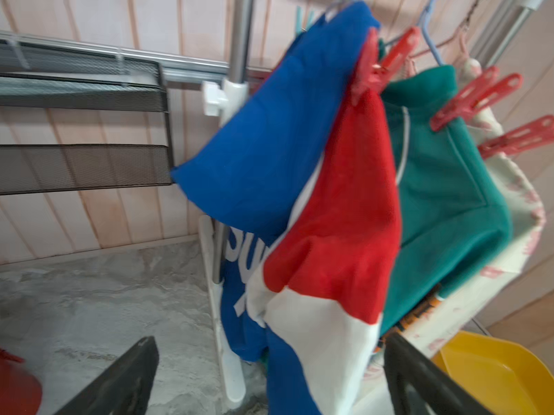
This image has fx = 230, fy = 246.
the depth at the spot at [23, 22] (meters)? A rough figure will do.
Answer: The depth is 0.29 m.
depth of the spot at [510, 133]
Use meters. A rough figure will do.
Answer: Approximately 0.21 m.
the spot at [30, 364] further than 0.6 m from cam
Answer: no
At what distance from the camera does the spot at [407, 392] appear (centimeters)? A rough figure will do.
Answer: 8 cm, roughly.
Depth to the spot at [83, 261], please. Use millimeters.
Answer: I'd estimate 485 mm.
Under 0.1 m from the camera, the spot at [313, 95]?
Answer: no
